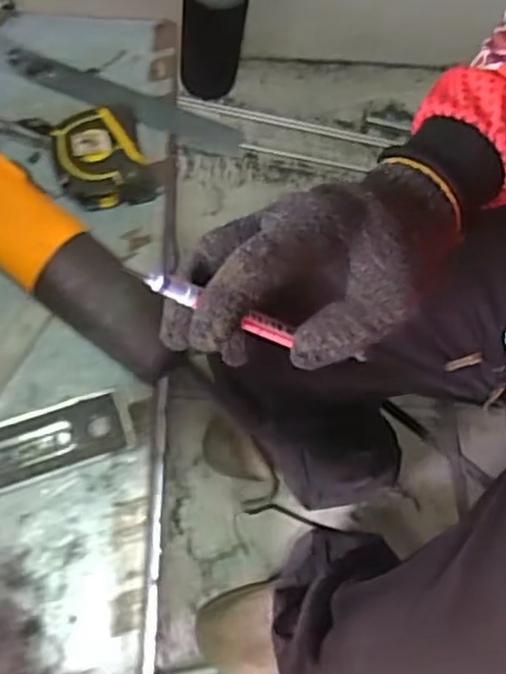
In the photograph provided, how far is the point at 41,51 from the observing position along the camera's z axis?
57.1 cm

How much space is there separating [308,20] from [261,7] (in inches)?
3.16

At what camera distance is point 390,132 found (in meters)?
1.21

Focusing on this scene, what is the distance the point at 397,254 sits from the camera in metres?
0.37

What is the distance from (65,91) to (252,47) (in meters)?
0.73

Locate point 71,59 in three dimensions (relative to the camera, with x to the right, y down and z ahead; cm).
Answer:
(-14.9, -22.7, 57.7)

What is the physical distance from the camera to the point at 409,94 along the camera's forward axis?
1243mm

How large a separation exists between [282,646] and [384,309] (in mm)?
497

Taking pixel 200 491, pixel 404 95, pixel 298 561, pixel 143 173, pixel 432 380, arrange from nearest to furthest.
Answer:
pixel 143 173 → pixel 432 380 → pixel 298 561 → pixel 200 491 → pixel 404 95

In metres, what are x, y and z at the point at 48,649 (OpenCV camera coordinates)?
(-0.128, 0.195, 0.454)

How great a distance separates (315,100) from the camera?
1229mm

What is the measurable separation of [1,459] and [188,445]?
0.56 m

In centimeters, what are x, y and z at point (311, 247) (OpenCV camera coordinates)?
(2.9, -4.4, 35.5)

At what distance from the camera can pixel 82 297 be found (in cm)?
47.1

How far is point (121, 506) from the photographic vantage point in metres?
0.48

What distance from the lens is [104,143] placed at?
522 millimetres

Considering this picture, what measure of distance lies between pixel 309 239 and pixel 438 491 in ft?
2.59

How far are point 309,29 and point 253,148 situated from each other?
215 mm

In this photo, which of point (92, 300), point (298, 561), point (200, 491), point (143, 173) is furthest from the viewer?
point (200, 491)

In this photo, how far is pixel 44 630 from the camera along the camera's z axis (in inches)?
18.02

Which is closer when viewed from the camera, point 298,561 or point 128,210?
point 128,210

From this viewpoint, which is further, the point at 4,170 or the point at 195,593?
the point at 195,593

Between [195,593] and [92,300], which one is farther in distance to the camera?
[195,593]
